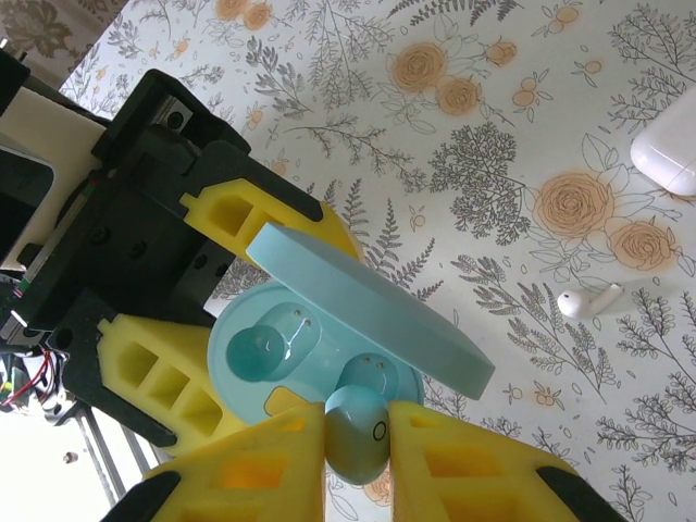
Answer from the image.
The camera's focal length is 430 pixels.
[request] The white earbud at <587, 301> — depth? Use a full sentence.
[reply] In this image, the depth of the white earbud at <587, 301> is roughly 22.6cm.
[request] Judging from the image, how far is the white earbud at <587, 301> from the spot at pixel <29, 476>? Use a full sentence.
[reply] The straight-line distance between the white earbud at <587, 301> and the spot at pixel <29, 476> is 46.8cm.
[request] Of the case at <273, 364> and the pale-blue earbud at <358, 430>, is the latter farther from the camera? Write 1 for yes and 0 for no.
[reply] 0
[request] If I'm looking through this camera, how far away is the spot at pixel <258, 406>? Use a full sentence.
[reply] From where the picture was taken, the spot at pixel <258, 406> is about 10.9cm away.
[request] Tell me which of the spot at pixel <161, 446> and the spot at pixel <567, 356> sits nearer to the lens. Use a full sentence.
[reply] Out of the spot at pixel <161, 446> and the spot at pixel <567, 356>, closest to the camera is the spot at pixel <161, 446>.
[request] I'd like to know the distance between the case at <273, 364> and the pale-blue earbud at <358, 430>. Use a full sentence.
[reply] As the crow flies, the case at <273, 364> to the pale-blue earbud at <358, 430> is 3.5cm.
